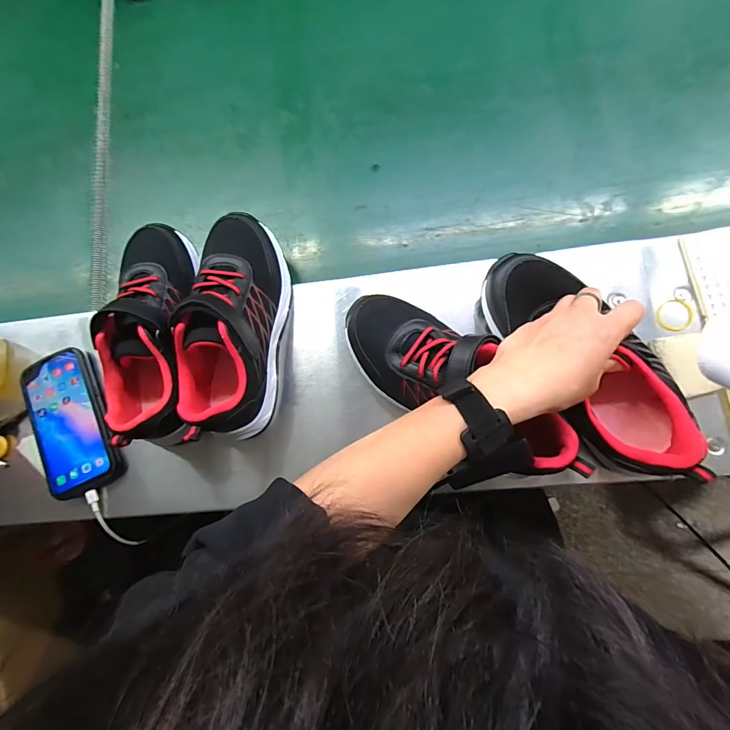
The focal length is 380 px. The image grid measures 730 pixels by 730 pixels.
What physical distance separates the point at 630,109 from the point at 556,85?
92 mm

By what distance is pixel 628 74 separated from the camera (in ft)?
1.469

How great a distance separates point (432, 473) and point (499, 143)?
0.410 meters

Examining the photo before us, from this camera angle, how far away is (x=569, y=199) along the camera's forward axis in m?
0.433

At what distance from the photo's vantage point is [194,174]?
0.487m

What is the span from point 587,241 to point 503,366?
24.0 centimetres

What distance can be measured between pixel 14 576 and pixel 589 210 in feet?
3.863

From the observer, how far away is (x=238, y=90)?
1.619 feet

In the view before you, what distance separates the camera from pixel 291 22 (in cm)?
51.1

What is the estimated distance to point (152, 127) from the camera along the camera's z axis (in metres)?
0.493

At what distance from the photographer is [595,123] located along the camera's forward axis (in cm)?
44.8

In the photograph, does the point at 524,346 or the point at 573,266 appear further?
the point at 573,266

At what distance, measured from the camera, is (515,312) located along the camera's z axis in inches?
13.85

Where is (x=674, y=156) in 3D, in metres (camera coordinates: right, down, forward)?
(0.353, -0.238, 0.430)

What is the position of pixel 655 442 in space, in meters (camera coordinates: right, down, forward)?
(0.267, 0.072, 0.346)

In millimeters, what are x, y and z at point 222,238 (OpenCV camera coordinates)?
(-151, -133, 398)

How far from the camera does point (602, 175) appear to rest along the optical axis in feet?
1.429

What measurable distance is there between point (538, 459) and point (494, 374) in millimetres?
84

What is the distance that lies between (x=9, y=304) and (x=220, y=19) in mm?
482

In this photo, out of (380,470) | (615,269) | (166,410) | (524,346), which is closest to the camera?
(380,470)

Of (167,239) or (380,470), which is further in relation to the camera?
(167,239)

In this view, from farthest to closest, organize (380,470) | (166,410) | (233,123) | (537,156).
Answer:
1. (233,123)
2. (537,156)
3. (166,410)
4. (380,470)

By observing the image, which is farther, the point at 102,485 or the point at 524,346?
the point at 102,485
